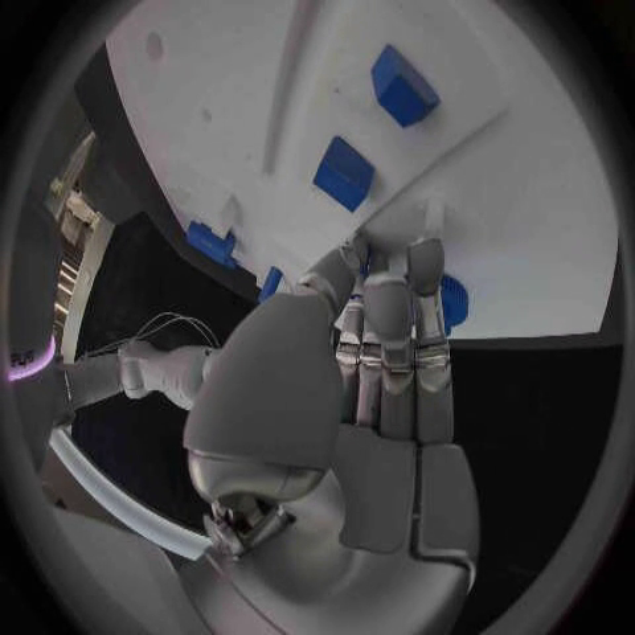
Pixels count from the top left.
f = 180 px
**Question:** Work out how far the spot at pixel (302, 131) is from the camera's viewpoint. Give it in cm. Reply in plain English.
**Answer:** That's 6.8 centimeters.

**Question:** Estimate the distance that separates the spot at pixel (173, 286) and the spot at pixel (302, 131). Give it in cm. Reply in plain English.
**Answer:** About 88.2 centimeters apart.

**Question:** What distance separates the spot at pixel (263, 216) from the camera? Give it in cm. Reply in plain English.
**Answer:** Around 14.6 centimeters.

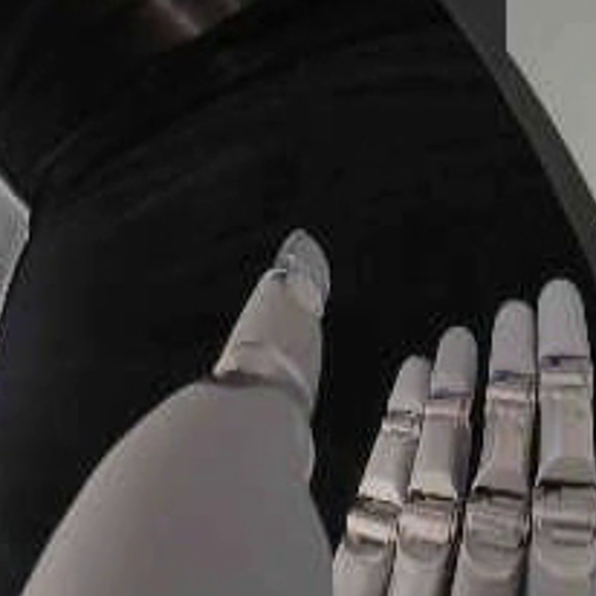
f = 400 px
**Question:** Work out how far the spot at pixel (380, 195) is from the camera's viewpoint. Give it in cm. Reply in plain English.
**Answer:** That's 89.8 centimeters.

**Question:** Estimate the distance that separates the spot at pixel (44, 218) and the spot at pixel (65, 120). Give it in cm. Reply in plain English.
**Answer:** About 39.3 centimeters apart.

**Question:** What distance separates the spot at pixel (65, 120) from the camera? Give it in cm. Reply in plain English.
**Answer:** Around 139.5 centimeters.

